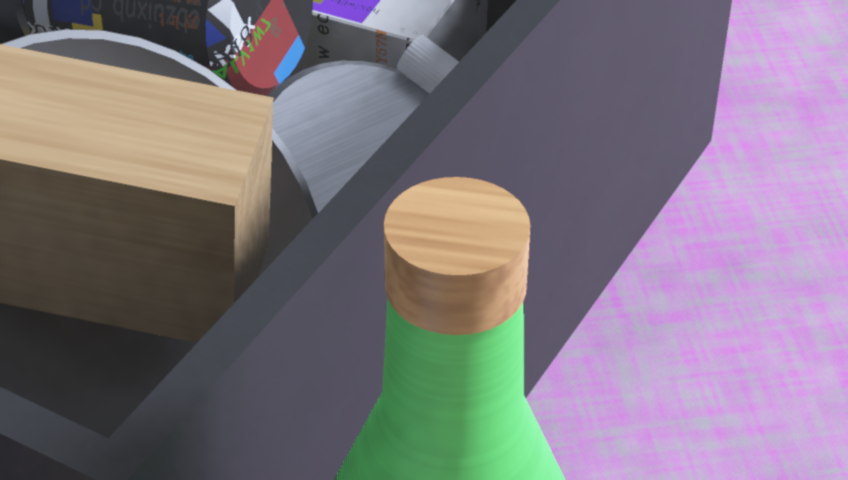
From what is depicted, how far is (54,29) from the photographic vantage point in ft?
2.120

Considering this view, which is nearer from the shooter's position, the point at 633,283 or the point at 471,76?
the point at 471,76

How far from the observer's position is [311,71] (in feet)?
2.133

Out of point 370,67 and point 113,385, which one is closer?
point 113,385

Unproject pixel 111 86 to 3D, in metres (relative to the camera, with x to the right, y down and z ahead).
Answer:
(-0.090, -0.044, 0.514)

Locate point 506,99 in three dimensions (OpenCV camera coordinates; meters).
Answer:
(0.024, -0.041, 0.519)

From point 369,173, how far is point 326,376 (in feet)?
0.181

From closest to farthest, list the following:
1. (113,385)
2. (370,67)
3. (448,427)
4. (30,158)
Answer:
1. (448,427)
2. (30,158)
3. (113,385)
4. (370,67)

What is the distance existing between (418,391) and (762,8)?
1.616ft

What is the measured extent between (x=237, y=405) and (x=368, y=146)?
22.5 cm

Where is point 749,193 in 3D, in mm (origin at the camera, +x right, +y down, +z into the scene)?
(133, -19, 729)

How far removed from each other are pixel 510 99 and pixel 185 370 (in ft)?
0.493

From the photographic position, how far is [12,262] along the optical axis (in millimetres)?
525

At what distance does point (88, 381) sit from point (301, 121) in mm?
131

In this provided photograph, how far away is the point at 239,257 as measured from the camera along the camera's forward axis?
1.683 ft

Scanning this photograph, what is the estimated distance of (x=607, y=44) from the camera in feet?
1.915

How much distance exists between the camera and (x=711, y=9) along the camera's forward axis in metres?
0.680

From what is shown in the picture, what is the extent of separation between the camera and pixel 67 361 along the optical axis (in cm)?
56.3

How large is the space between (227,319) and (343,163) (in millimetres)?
211

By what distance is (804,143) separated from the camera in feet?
2.470

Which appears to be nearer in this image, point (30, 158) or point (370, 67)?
point (30, 158)

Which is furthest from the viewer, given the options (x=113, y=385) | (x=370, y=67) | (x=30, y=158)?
(x=370, y=67)

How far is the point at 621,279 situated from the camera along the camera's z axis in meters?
0.691
